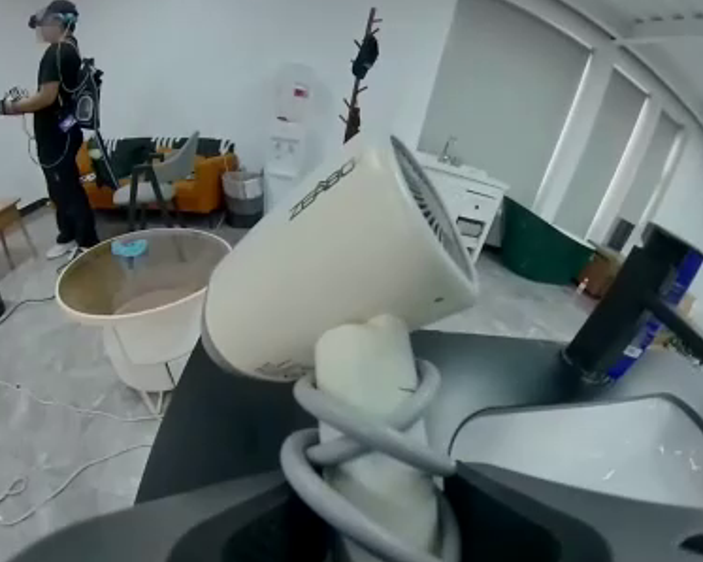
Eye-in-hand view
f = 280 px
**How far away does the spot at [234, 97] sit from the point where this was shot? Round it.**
Roughly 7 feet

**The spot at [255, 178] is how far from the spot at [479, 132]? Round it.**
Roughly 7 feet

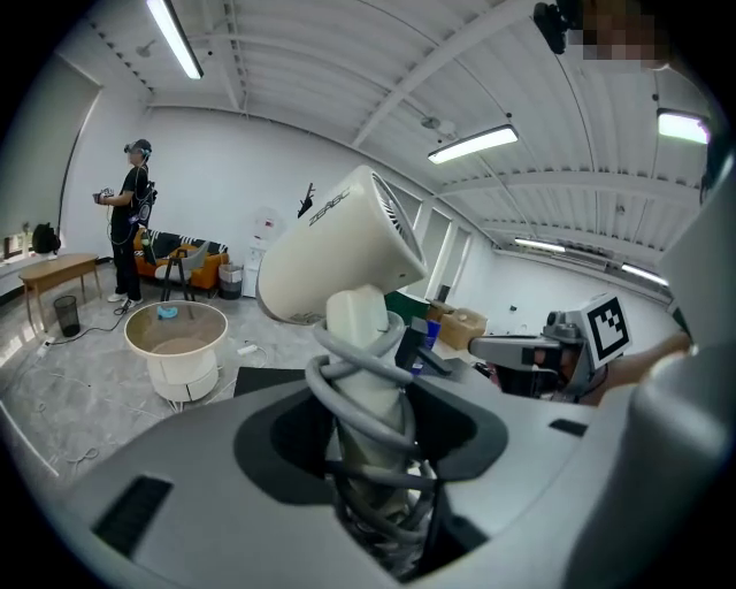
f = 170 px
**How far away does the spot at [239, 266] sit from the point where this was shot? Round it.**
Roughly 7 feet

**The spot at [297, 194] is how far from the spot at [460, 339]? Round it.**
Roughly 11 feet

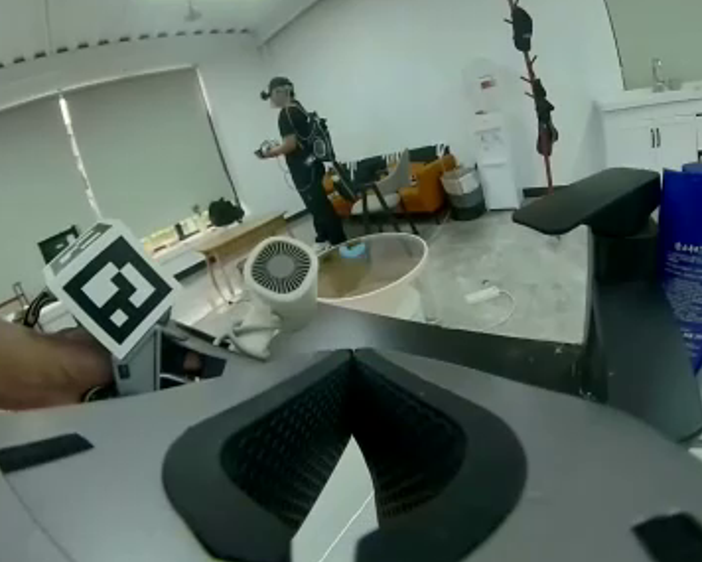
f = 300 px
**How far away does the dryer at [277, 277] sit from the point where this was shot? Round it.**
Roughly 1 foot

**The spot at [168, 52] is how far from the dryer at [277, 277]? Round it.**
Roughly 13 feet

